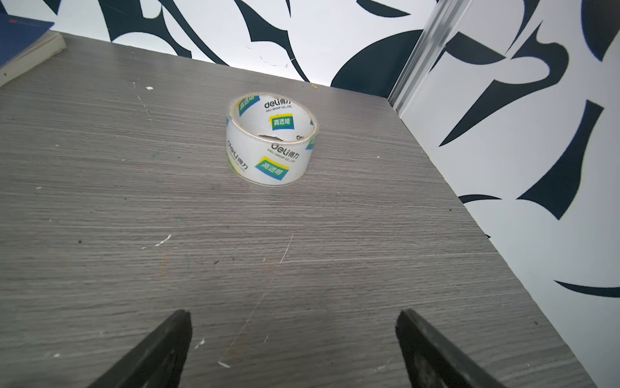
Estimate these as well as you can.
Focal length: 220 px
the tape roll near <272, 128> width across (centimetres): 8
